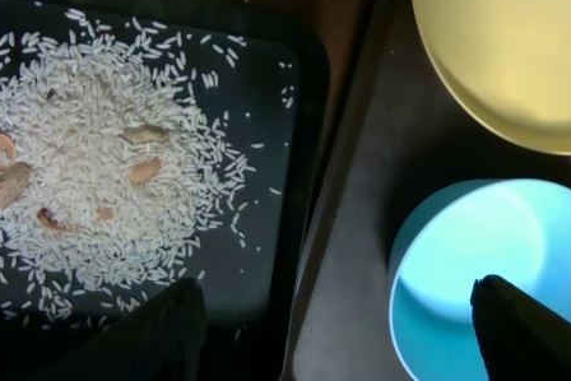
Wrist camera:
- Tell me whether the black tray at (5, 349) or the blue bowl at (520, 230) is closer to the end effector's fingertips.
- Comparing the black tray at (5, 349) with the blue bowl at (520, 230), the fingertips are nearer to the blue bowl.
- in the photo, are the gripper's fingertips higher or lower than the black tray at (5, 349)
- The gripper's fingertips are higher in the photo.
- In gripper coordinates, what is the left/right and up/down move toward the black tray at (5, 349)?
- To line the gripper up with the black tray at (5, 349) in its own frame, it should move 6.9 inches left and 4.6 inches down.
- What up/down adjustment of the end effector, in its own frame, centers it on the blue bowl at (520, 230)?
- The gripper's vertical error to the blue bowl at (520, 230), expressed in its own frame, is 3.0 inches down.
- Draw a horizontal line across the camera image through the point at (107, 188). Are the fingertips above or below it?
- The fingertips appear below the point at (107, 188) in the camera image.
